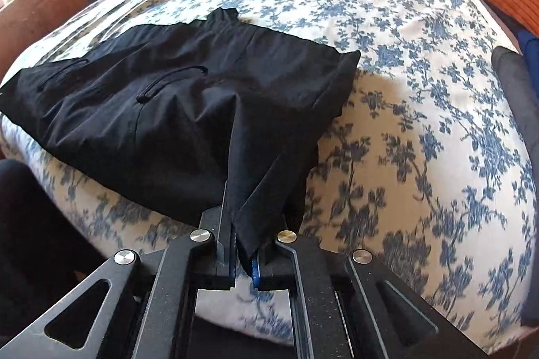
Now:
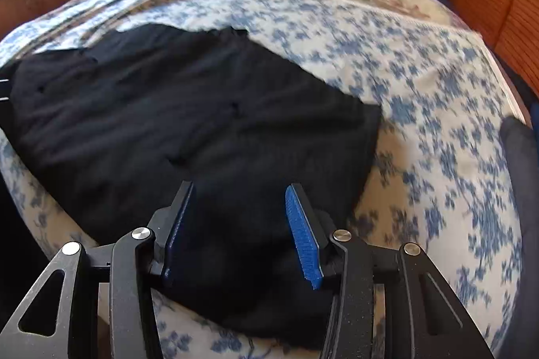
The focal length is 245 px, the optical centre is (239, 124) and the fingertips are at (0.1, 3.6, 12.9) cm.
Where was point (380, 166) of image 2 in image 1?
[369, 102]
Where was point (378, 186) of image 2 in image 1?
[368, 118]
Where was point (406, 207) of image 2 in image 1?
[399, 134]
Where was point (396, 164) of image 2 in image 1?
[385, 99]
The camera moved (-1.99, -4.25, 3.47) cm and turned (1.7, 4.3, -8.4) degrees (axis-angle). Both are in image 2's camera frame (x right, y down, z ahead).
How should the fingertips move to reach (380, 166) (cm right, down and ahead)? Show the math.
Match in image 1: (369, 102)
Lens distortion: too large to triangulate
Depth ≈ 22.8 cm
Right of the camera ≈ 15.1 cm
Down from the camera ≈ 4.5 cm
From the fingertips = (right, down, depth) - fingertips = (15.1, 4.5, 22.8) - (0.1, 3.6, 12.9) = (15.0, 0.9, 9.9) cm
Would the fingertips close on that exact spot? no
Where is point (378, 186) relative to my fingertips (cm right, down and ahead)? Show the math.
Match in image 1: (368, 118)
Lens distortion: too large to triangulate
Depth ≈ 20.7 cm
Right of the camera ≈ 13.7 cm
Down from the camera ≈ 6.1 cm
From the fingertips = (right, down, depth) - fingertips = (13.7, 6.1, 20.7) - (0.1, 3.6, 12.9) = (13.6, 2.5, 7.8) cm
Would the fingertips close on that exact spot? no
